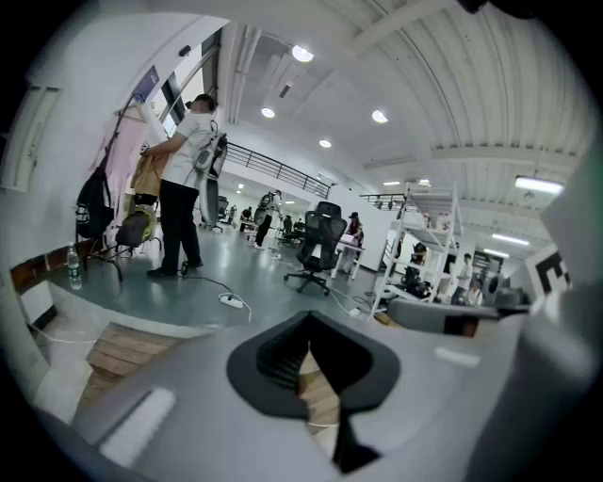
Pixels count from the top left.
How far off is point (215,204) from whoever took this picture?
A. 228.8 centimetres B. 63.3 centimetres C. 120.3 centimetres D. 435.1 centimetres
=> C.
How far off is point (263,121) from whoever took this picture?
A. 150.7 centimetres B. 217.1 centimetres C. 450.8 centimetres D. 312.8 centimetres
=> C.
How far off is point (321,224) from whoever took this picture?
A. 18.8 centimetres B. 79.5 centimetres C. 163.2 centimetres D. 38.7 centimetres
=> C.
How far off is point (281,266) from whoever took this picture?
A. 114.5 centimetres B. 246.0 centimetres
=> B.
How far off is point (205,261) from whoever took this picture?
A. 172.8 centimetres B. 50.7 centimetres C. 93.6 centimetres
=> A.
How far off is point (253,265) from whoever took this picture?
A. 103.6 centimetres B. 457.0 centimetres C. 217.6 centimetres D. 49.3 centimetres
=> C.
